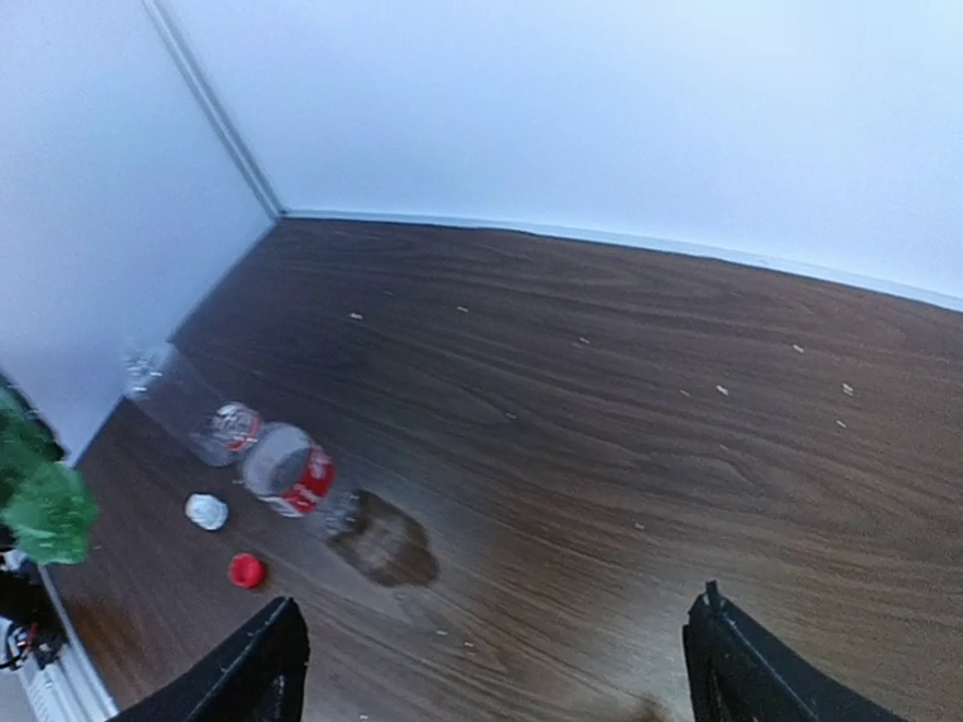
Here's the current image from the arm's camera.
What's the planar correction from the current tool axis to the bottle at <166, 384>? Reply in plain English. The alignment correction needed for the bottle at <166, 384> in the gripper frame is 30.6 cm left and 10.2 cm down.
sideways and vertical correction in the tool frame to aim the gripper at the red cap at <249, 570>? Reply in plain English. The in-plane displacement from the gripper axis to the red cap at <249, 570> amounts to 21.9 cm left and 24.9 cm down.
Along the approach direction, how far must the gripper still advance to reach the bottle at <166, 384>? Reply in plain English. For the fingertips to be even with the bottle at <166, 384>, the arm must advance 30.7 cm.
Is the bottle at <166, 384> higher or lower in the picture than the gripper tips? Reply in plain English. The bottle at <166, 384> is higher in the picture.
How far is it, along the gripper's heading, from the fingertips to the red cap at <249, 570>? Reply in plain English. Moving straight along its axis, the tool tip reaches the level of the red cap at <249, 570> after 22.6 cm.
